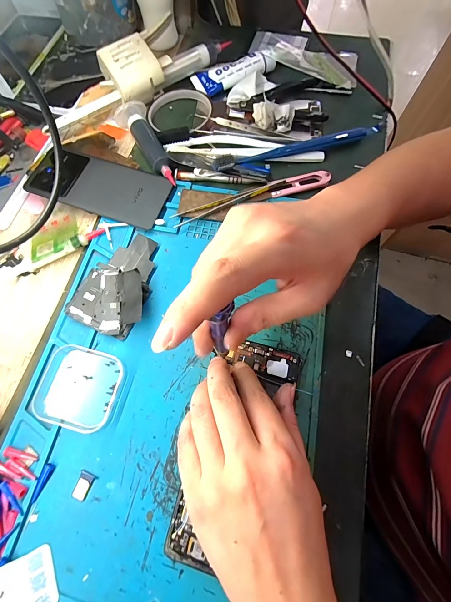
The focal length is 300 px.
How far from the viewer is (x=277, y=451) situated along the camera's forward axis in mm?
183

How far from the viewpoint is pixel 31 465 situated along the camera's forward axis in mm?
234

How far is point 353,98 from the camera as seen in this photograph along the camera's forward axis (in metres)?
0.386

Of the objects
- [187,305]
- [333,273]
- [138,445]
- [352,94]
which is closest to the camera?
[187,305]

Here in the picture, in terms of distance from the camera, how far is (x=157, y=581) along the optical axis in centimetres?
21.6

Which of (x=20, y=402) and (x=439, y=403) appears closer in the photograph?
(x=20, y=402)

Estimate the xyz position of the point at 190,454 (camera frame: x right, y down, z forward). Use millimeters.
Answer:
(-24, 100, 200)

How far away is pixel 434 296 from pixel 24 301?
1270mm

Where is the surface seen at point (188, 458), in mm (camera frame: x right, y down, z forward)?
(-26, 103, 199)

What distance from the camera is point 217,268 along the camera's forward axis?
137 mm

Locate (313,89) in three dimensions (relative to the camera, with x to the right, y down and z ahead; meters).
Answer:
(0.114, -0.281, 0.385)

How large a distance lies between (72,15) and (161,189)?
303 mm

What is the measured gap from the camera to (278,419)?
0.202m

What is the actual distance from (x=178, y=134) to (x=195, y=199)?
0.089 m

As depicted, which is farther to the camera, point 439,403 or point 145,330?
point 439,403

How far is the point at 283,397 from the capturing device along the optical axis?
0.734 ft

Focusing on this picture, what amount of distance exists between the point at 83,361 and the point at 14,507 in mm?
114

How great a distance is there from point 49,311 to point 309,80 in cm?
42.4

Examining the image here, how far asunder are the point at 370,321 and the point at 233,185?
202 millimetres

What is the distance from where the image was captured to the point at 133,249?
11.71 inches

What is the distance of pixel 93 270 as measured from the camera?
11.35 inches

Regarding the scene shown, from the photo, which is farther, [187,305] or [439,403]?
[439,403]

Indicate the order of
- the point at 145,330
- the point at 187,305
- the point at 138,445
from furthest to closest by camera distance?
1. the point at 145,330
2. the point at 138,445
3. the point at 187,305
